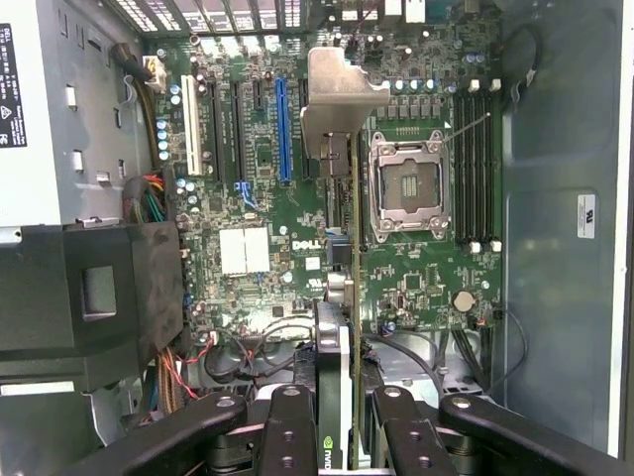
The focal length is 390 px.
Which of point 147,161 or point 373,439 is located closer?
point 373,439

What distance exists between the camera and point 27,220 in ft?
0.70

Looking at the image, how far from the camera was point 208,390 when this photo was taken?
1.145 feet

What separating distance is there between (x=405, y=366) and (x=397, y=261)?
0.319 feet

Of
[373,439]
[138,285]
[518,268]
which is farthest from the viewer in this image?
[518,268]

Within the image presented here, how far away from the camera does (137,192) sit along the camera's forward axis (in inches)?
11.57

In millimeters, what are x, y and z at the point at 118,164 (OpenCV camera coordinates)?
(-149, -59, 293)

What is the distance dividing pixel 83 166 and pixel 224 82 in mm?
157

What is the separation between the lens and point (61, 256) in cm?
21.6

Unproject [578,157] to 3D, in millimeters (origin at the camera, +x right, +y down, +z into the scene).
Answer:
(184, -60, 271)

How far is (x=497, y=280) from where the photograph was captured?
0.38 metres

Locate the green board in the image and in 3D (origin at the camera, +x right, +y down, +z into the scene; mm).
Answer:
(258, 169), at (-54, -68, 361)

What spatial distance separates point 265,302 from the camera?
1.228 feet

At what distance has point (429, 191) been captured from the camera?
0.37m

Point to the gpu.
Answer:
[338, 104]

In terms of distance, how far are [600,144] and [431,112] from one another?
150 millimetres

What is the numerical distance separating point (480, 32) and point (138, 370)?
0.40 metres

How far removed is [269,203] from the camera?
0.36 meters

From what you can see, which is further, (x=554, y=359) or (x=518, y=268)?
(x=518, y=268)
